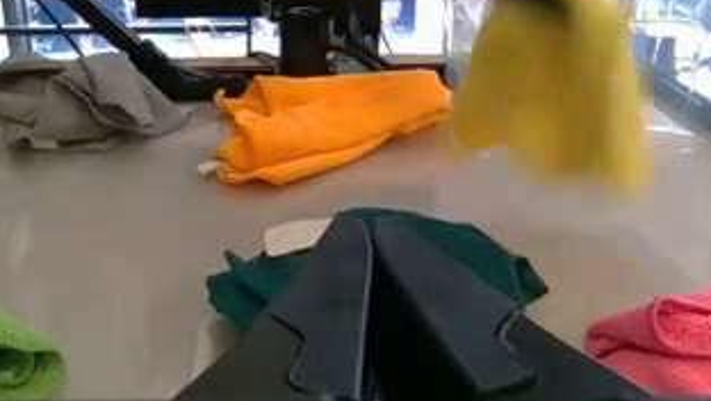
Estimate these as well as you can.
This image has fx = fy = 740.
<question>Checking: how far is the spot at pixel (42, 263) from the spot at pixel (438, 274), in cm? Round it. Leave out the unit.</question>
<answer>42</answer>
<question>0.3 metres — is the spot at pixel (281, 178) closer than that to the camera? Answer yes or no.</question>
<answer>no</answer>
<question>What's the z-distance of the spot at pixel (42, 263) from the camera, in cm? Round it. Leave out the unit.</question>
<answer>45</answer>
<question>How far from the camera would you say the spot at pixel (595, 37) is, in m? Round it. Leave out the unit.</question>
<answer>0.41</answer>
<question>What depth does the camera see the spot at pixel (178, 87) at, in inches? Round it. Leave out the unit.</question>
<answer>29</answer>
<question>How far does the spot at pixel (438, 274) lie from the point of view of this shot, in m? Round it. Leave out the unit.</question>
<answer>0.09</answer>
